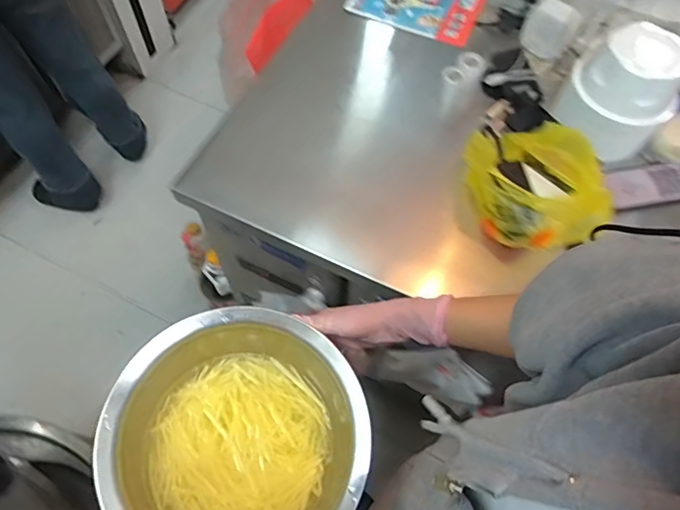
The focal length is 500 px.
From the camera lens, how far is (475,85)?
92.5 centimetres

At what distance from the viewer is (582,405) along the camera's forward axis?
255 millimetres

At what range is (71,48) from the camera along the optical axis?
137.6 centimetres

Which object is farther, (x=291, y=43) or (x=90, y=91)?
(x=90, y=91)

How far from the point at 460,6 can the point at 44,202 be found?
136.2cm

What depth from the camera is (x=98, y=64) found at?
1.46 m

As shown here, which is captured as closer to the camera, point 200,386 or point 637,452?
point 637,452

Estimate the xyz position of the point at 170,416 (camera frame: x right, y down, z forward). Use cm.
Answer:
(-19.5, 18.6, 57.3)

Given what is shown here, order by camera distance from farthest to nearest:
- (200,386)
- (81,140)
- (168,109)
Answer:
1. (168,109)
2. (81,140)
3. (200,386)

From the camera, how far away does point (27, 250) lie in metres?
1.60

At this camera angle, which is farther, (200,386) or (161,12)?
(161,12)

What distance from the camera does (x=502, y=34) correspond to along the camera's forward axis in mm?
1017

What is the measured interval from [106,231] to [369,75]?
1.10 meters

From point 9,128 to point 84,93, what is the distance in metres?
0.25

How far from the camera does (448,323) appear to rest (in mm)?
545

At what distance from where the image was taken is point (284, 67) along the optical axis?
1071 mm

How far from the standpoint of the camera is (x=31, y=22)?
1.24 meters

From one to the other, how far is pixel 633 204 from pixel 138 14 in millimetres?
1747

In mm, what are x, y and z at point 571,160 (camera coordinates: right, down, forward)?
(346, -141, 744)

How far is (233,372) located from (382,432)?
2.892ft

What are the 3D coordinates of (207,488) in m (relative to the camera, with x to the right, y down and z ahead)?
(-0.147, 0.258, 0.551)

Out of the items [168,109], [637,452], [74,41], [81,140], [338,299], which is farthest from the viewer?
[168,109]

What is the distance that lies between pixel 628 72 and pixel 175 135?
59.95 inches
